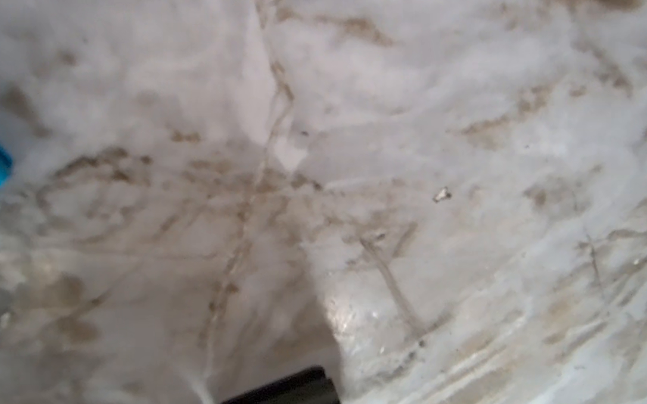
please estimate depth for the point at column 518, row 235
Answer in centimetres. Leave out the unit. 10.4
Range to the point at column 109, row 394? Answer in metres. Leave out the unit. 0.082
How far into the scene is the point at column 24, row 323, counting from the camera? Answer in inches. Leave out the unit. 2.8
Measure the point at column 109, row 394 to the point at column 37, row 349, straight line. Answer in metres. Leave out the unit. 0.018
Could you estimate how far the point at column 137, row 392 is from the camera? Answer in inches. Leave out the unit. 3.3
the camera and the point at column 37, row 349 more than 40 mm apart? Yes.
